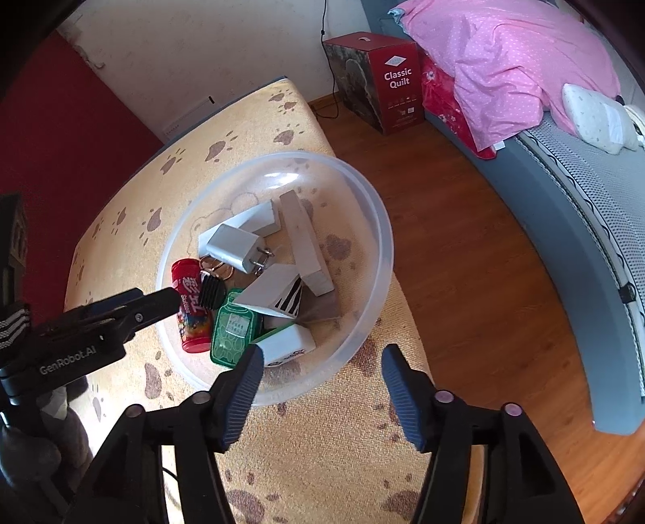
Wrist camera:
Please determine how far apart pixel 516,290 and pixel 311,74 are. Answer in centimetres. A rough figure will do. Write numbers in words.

one hundred sixty-five centimetres

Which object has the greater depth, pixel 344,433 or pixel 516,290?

pixel 516,290

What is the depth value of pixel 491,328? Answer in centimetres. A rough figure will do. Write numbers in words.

seventy-three centimetres

